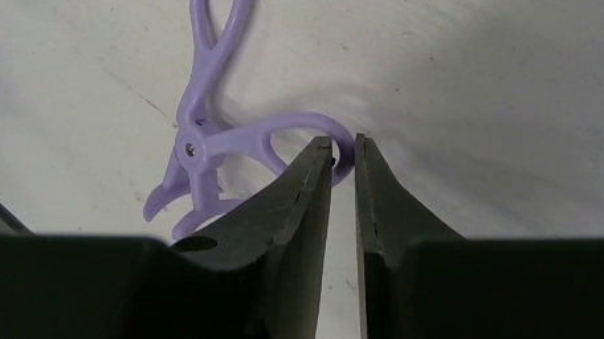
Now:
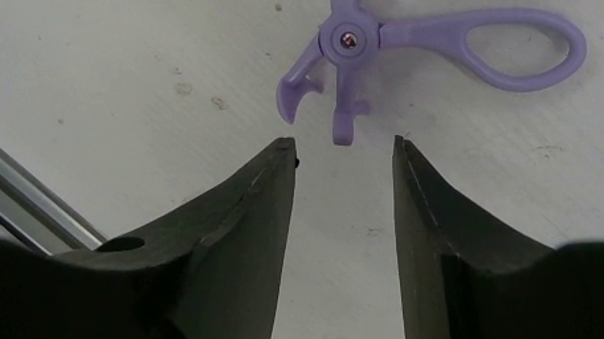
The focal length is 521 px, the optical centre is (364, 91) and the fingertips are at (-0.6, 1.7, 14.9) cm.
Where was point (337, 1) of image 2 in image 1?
[181, 120]
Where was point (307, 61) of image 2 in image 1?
[174, 167]
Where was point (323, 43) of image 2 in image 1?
[177, 152]
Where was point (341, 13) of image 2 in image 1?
[183, 129]
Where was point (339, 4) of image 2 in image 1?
[182, 122]
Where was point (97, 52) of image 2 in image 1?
[84, 173]
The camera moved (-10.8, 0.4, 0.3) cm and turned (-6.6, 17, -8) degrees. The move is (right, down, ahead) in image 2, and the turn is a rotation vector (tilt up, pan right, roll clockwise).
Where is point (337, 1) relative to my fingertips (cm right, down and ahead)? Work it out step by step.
Same point in image 1: (181, 120)
Lens distortion: small
With the camera's turn undone = (181, 120) rotated by (6.6, -17, 8) degrees = (-18, 17)
Disparity in x = -18 - 337 = -355 px
Pixels from centre = -18 - 364 = -382 px
Depth = (focal length * move right - pixels from centre * move ahead) / disparity = (521 * (-10.8) - (-382) * 0.3) / (-355) = (-5626.8 - (-114.6)) / (-355) = -5512.2 / (-355) = 15.5 cm
Right of the camera = (x - centre x) * depth / focal length = (337 - 364) * 15.5 / 521 = -0.8 cm
Down from the camera = (y - centre y) * depth / focal length = (1 - 91) * 15.5 / 521 = -2.7 cm
Offset = (right, down, depth) - fingertips = (-0.8, -2.7, 15.5) - (-0.6, 1.7, 14.9) = (-0.2, -4.4, 0.6) cm
Between the fingers? no
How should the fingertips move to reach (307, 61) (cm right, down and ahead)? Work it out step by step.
Same point in image 1: (174, 167)
Lens distortion: small
With the camera's turn undone = (174, 167) rotated by (6.6, -17, 8) degrees = (-33, 71)
Disparity in x = -33 - 307 = -340 px
Pixels from centre = -33 - 364 = -397 px
Depth = (focal length * move right - pixels from centre * move ahead) / disparity = (521 * (-10.8) - (-397) * 0.3) / (-340) = (-5626.8 - (-119.1)) / (-340) = -5507.7 / (-340) = 16.2 cm
Right of the camera = (x - centre x) * depth / focal length = (307 - 364) * 16.2 / 521 = -1.8 cm
Down from the camera = (y - centre y) * depth / focal length = (61 - 91) * 16.2 / 521 = -0.9 cm
Offset = (right, down, depth) - fingertips = (-1.8, -0.9, 16.2) - (-0.6, 1.7, 14.9) = (-1.2, -2.6, 1.3) cm
Between the fingers? no
